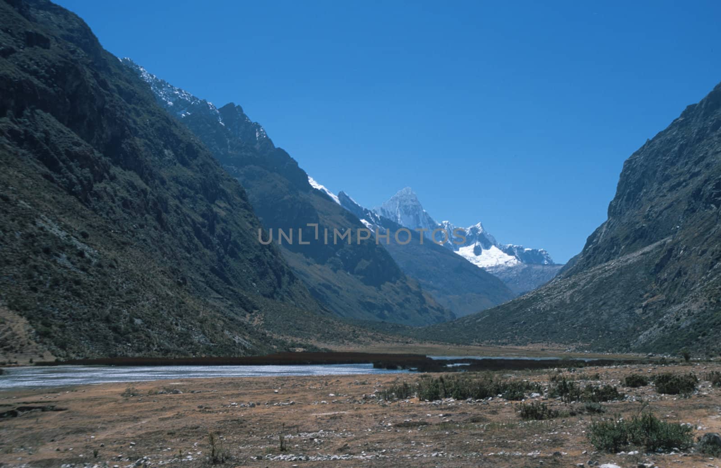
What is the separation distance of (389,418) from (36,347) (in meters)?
59.7

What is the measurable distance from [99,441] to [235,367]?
55.3 metres

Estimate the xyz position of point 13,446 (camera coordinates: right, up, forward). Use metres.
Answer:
(-14.51, -8.91, 24.52)

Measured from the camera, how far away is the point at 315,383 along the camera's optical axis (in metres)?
50.0

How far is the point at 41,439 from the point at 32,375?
3074 cm

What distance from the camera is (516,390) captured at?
32.0 m

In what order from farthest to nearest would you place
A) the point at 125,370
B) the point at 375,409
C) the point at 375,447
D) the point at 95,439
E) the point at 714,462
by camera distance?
the point at 125,370 > the point at 375,409 > the point at 95,439 > the point at 375,447 > the point at 714,462

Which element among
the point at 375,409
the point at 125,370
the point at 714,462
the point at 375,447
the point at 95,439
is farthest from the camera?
the point at 125,370

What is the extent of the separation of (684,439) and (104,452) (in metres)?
20.9

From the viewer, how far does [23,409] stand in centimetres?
3234

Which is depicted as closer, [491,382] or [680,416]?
[680,416]

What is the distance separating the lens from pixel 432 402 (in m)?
32.3

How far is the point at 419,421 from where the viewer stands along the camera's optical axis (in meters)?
26.5

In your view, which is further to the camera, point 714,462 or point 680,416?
point 680,416

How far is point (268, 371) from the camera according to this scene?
75.0m

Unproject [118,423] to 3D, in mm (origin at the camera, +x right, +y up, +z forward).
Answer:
(-12159, -9530, 29469)

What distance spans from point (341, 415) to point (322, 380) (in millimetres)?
24338

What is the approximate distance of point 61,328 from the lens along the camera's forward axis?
7850 cm

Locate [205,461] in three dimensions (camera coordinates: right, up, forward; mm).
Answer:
(-5452, -8016, 20578)

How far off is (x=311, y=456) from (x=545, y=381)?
23611mm

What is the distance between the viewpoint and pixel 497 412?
27359mm

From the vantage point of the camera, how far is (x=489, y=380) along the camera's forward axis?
127 ft

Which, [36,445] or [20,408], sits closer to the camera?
[36,445]
